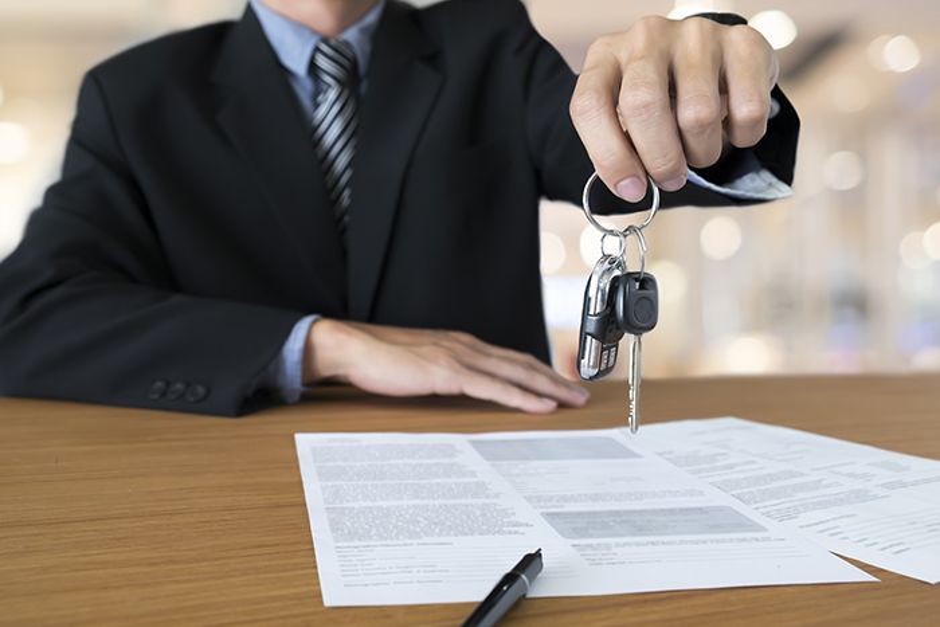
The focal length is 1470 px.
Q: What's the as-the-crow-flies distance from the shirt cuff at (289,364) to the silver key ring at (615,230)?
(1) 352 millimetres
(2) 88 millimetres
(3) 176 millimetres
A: 1
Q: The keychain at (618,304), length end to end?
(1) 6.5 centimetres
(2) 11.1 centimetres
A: 2
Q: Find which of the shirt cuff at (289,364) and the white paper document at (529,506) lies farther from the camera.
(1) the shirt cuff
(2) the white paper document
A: 1
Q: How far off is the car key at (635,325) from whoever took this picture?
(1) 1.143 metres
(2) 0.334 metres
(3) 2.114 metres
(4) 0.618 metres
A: 4
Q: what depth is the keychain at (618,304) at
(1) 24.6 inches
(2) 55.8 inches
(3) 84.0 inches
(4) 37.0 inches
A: 1
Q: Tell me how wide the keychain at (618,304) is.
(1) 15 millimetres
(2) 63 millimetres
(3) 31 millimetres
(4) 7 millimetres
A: 3
